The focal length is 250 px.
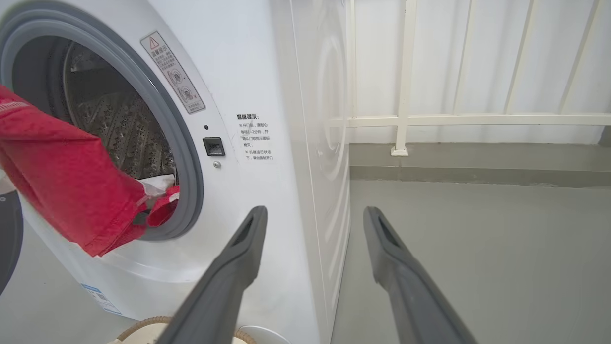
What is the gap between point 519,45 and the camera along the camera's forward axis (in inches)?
31.77

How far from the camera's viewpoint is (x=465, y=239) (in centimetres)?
68.2

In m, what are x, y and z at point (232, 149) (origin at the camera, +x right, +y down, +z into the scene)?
(-0.074, -0.023, 0.248)

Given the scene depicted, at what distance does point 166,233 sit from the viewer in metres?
0.380

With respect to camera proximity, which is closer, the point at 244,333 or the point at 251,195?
the point at 251,195

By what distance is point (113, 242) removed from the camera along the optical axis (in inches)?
12.49

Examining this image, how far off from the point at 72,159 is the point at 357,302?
581 millimetres

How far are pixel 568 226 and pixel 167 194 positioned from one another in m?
1.025

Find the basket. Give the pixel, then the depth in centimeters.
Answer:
(139, 325), 43.3 centimeters

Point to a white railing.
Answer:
(402, 120)

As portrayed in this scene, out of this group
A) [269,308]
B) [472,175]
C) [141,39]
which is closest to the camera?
[141,39]

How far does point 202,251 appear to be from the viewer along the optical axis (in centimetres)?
37.8

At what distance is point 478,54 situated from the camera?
0.860m

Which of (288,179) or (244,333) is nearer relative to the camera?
(288,179)

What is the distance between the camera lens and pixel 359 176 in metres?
1.033

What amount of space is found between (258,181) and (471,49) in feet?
3.268

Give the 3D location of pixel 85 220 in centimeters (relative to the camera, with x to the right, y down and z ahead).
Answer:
(-27.2, 6.0, 29.2)

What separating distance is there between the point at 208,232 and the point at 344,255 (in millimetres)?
377

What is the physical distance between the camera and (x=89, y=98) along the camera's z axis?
17.87 inches
